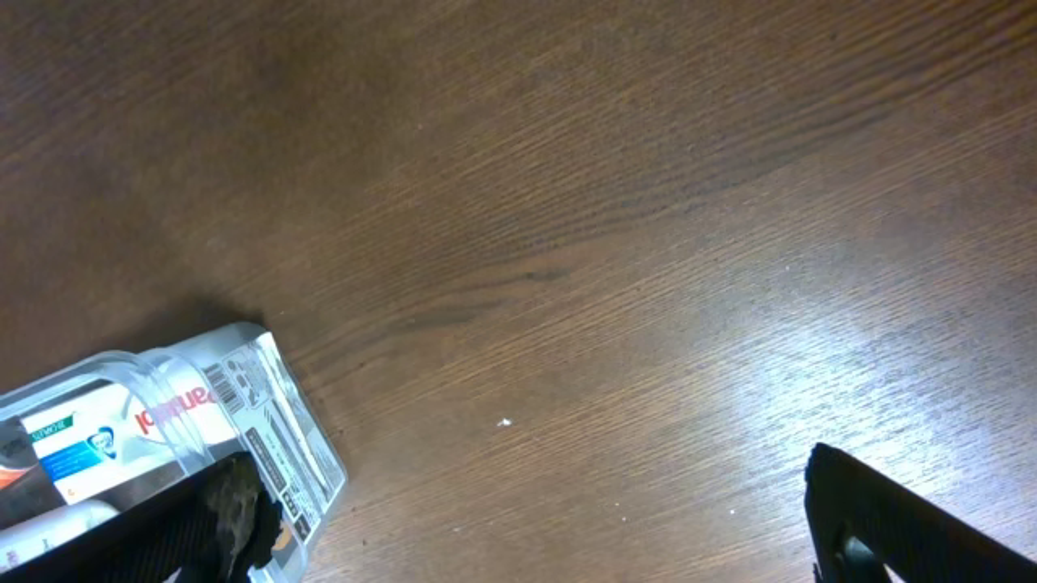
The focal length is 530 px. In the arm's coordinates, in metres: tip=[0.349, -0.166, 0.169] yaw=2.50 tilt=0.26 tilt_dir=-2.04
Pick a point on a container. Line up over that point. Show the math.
Container: pixel (117, 426)
Going straight down, the gripper lands at: (531, 296)
Offset right in the image ≈ -0.207 m
Offset up in the image ≈ -0.064 m
Image right, in the arm's axes = (cos(yaw), sin(yaw)) = (cos(2.50), sin(2.50)) = (-0.801, 0.598)
Image up, in the arm's axes = (-sin(yaw), cos(yaw)) = (-0.598, -0.801)
Move = offset right * image right + offset up * image up = -0.207 * (-0.801, 0.598) + (-0.064) * (-0.598, -0.801) = (0.204, -0.073) m
Target = tip + move = (0.349, -0.166) + (0.204, -0.073) = (0.553, -0.239) m
Length of the move = sqrt(0.204^2 + (-0.073)^2) = 0.217 m
Lined up before moving (within 0.02 m)? 0.217 >= 0.02, so no
